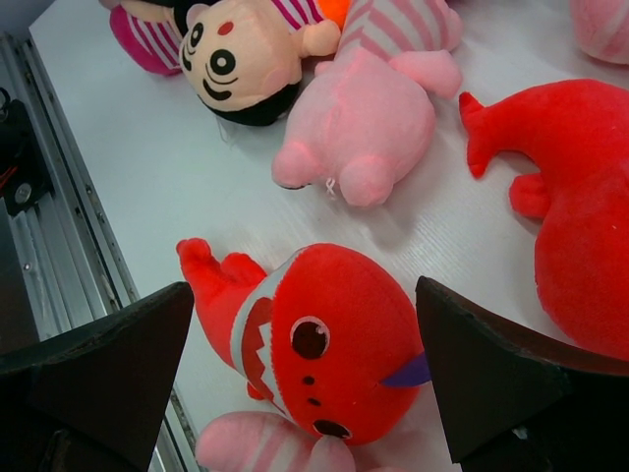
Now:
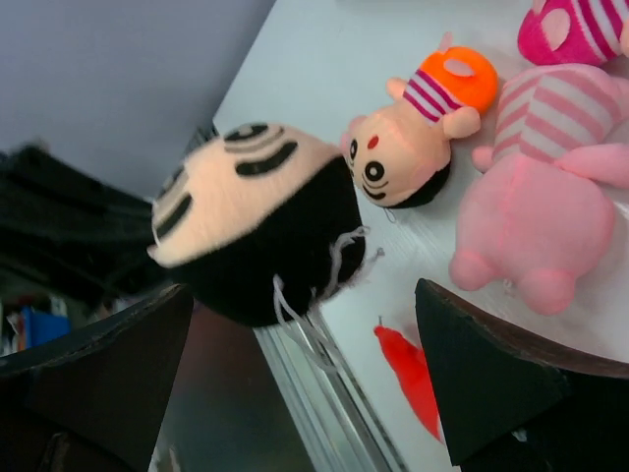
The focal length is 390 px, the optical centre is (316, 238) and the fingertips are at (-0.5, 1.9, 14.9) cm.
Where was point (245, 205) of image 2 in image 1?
out of view
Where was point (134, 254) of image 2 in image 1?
out of view
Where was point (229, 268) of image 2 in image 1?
out of view
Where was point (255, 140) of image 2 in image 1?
out of view
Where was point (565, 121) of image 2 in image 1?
[403, 21]
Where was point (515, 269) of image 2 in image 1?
[340, 156]
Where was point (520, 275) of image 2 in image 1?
[344, 162]
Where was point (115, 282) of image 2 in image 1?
out of view
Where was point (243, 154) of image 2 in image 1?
out of view
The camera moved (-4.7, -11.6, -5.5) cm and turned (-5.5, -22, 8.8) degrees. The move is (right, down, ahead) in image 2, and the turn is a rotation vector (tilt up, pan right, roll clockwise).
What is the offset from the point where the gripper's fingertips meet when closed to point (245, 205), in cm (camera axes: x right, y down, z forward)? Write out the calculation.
In image 1: out of view, so can't triangulate
Estimated depth ≈ 16.0 cm
Right of the camera = (x − centre x) × depth ÷ focal length = (245 − 316) × 16.0 ÷ 390 = -2.9 cm
Down from the camera = (y − centre y) × depth ÷ focal length = (205 − 238) × 16.0 ÷ 390 = -1.4 cm
Offset = (right, down, depth) − fingertips = (-2.9, -1.4, 16.0) − (-0.5, 1.9, 14.9) = (-2.4, -3.3, 1.1) cm
If I closed now, would that point be between the fingertips? no
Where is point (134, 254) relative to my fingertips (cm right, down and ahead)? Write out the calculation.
In image 1: out of view, so can't triangulate
Estimated depth ≈ 23.5 cm
Right of the camera = (x − centre x) × depth ÷ focal length = (134 − 316) × 23.5 ÷ 390 = -11.0 cm
Down from the camera = (y − centre y) × depth ÷ focal length = (254 − 238) × 23.5 ÷ 390 = 1.0 cm
Offset = (right, down, depth) − fingertips = (-11.0, 1.0, 23.5) − (-0.5, 1.9, 14.9) = (-10.5, -0.9, 8.6) cm
If I closed now, would that point be between the fingertips? no
